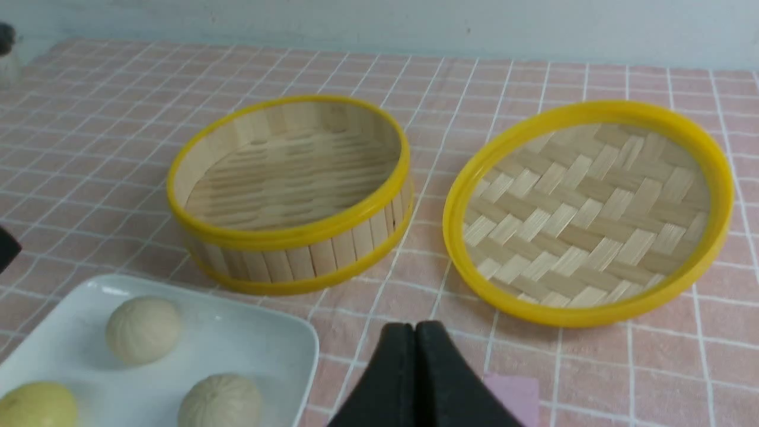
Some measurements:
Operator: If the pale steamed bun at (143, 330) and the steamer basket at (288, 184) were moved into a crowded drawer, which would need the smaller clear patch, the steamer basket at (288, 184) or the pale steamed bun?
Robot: The pale steamed bun
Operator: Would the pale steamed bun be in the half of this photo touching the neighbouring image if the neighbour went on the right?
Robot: No
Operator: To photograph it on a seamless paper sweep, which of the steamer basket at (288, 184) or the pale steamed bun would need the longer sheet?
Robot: The steamer basket
